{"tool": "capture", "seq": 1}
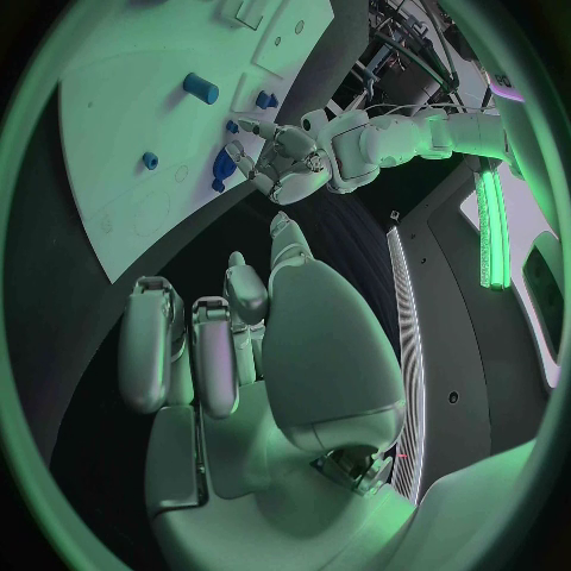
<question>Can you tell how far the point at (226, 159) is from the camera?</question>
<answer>0.24 metres</answer>
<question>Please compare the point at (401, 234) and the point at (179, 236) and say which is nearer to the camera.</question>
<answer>the point at (179, 236)</answer>
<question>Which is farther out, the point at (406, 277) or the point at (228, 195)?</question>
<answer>the point at (406, 277)</answer>
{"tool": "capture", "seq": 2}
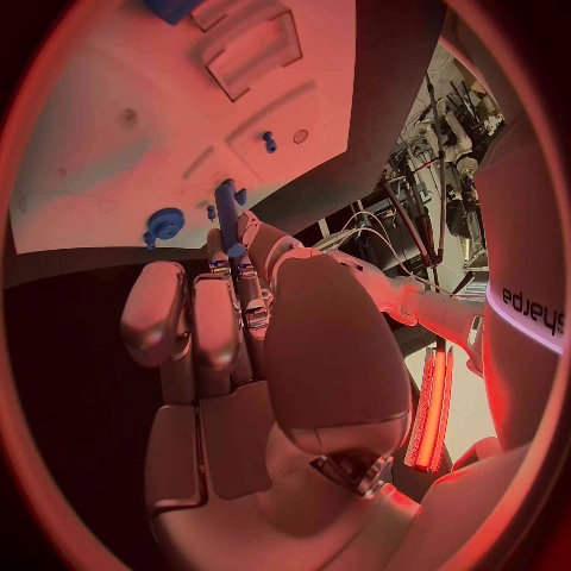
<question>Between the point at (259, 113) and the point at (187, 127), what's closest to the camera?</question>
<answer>the point at (187, 127)</answer>
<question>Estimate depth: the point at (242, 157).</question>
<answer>0.19 metres</answer>
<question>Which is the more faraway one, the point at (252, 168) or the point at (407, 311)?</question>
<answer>the point at (407, 311)</answer>
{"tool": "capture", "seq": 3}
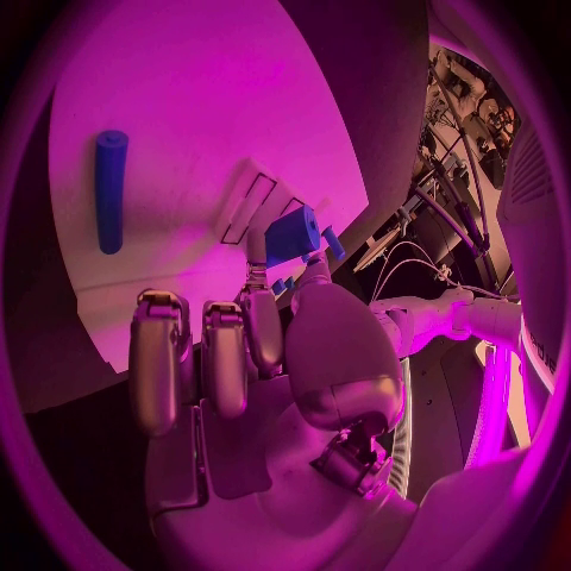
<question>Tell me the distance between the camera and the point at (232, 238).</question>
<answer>0.13 metres</answer>
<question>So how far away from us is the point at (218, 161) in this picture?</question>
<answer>0.08 metres</answer>
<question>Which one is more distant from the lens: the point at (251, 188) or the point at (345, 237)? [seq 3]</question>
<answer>the point at (345, 237)</answer>
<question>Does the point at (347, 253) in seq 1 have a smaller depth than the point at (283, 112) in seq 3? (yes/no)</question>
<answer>no</answer>
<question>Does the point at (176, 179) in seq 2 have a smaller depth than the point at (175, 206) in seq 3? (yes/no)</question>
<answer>no</answer>
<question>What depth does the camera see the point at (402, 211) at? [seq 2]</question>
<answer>0.53 metres</answer>
